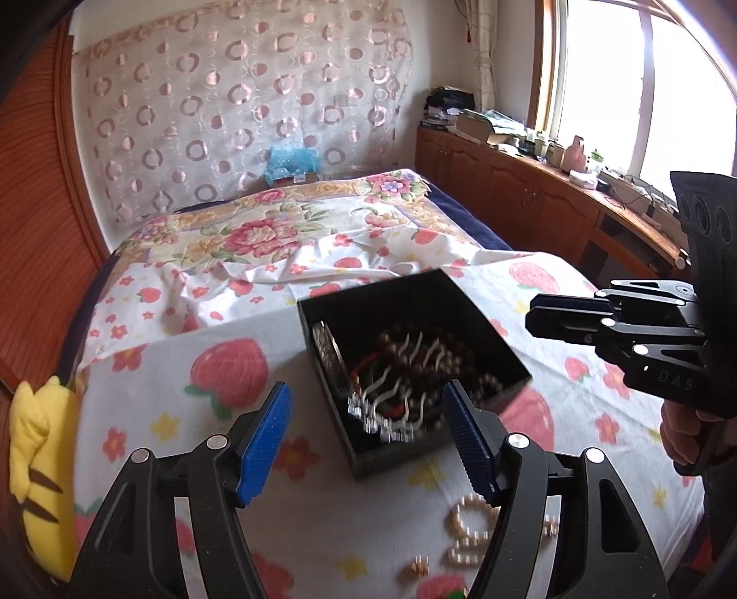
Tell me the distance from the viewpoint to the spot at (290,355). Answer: around 24 cm
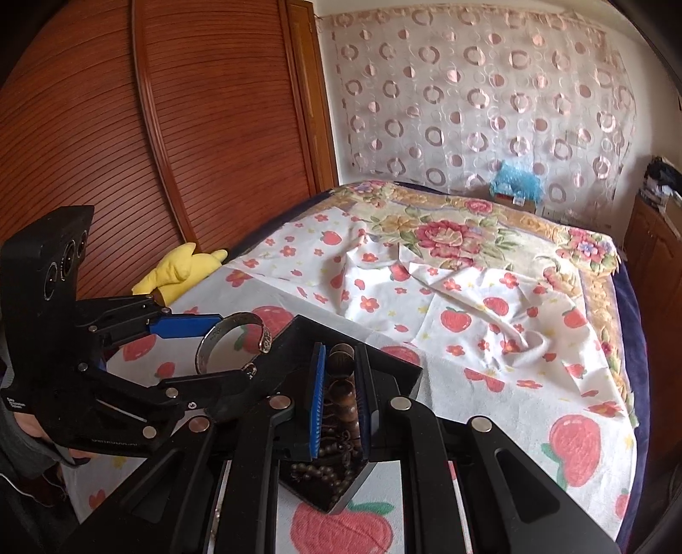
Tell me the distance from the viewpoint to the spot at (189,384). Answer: around 12 cm
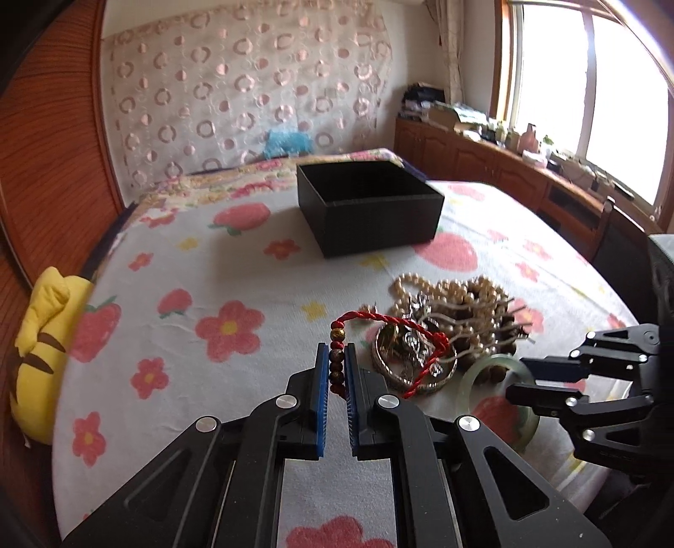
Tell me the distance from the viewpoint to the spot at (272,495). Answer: around 4 cm
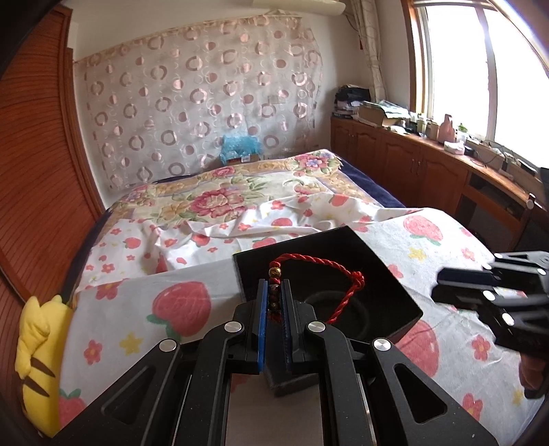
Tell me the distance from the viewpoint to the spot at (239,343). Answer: around 7 cm
